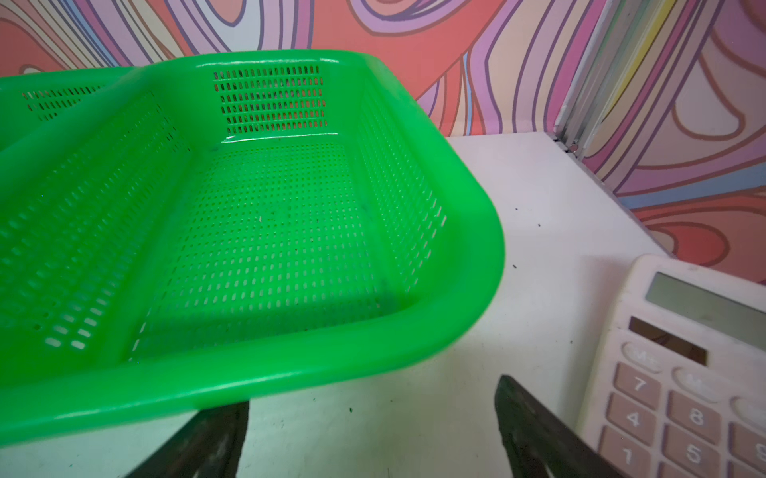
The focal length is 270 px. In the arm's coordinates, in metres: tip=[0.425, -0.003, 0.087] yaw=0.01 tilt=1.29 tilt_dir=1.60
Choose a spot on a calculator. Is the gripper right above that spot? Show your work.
Calculator: pixel (684, 373)
Spot straight below the gripper: (364, 390)
Gap right in the image ≈ 0.163 m
Gap up in the image ≈ 0.021 m
Image right, in the arm's axes = (cos(yaw), sin(yaw)) = (cos(0.01), sin(0.01)) = (1.000, 0.010)
Image up, in the arm's axes = (-sin(yaw), cos(yaw)) = (-0.010, 1.000)
Move = gap right × image right + gap up × image up = 0.163 × (1.000, 0.010) + 0.021 × (-0.010, 1.000) = (0.163, 0.023) m
Goal = tip + move = (0.425, -0.003) + (0.163, 0.023) = (0.588, 0.020) m
Length of the move = √(0.163² + 0.023²) = 0.165 m
Lined up (within 0.02 m)? 0.165 ≥ 0.02, so no
